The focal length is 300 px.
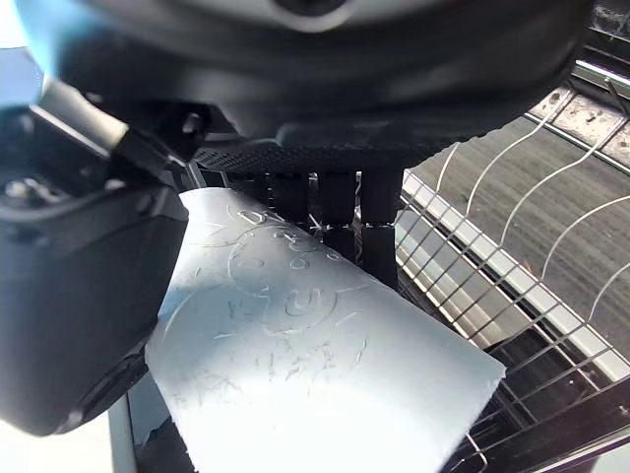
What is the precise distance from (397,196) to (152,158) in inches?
3.46

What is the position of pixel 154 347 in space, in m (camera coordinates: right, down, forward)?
(-0.044, 0.028, 0.083)

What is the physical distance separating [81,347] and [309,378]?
51 millimetres

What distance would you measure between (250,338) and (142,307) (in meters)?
0.028

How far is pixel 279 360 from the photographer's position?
0.075 m

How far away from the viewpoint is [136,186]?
60 millimetres

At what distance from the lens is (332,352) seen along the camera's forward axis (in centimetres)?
7.5

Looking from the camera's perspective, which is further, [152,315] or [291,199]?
[291,199]

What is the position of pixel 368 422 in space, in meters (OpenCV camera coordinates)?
(0.012, 0.039, 0.066)

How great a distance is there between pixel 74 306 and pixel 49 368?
0.016 m

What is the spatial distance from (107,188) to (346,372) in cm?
6.4

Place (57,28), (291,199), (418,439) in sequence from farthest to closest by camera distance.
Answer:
(291,199) → (418,439) → (57,28)

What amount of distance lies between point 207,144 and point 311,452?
74mm

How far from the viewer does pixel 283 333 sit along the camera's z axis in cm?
7.9

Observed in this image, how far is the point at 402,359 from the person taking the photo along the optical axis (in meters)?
0.074

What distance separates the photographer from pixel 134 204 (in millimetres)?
61

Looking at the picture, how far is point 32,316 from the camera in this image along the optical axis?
2.18 inches

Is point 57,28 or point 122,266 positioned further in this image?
point 122,266

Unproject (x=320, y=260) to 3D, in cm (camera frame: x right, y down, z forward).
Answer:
(0.2, 0.4, 9.3)

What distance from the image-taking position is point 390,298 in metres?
0.086

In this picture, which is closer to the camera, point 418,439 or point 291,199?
point 418,439

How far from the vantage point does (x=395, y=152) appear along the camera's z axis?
77 mm

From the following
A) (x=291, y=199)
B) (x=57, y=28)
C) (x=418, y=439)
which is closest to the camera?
(x=57, y=28)
